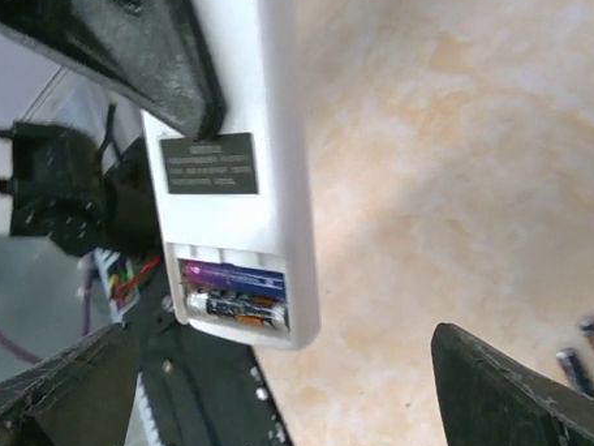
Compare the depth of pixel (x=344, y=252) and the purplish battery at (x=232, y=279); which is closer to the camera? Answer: the purplish battery at (x=232, y=279)
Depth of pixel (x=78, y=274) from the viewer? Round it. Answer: approx. 59 cm
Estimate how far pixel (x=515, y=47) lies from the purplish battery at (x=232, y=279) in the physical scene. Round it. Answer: approx. 29 cm
